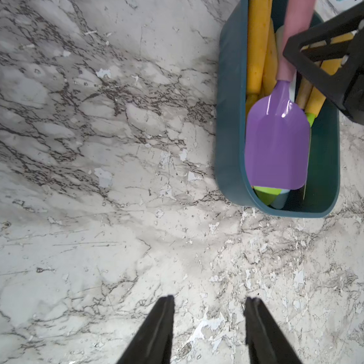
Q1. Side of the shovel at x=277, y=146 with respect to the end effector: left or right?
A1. right

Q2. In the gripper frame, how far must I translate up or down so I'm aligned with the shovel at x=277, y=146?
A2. 1 inch up

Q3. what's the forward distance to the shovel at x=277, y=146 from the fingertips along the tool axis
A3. about 6 inches

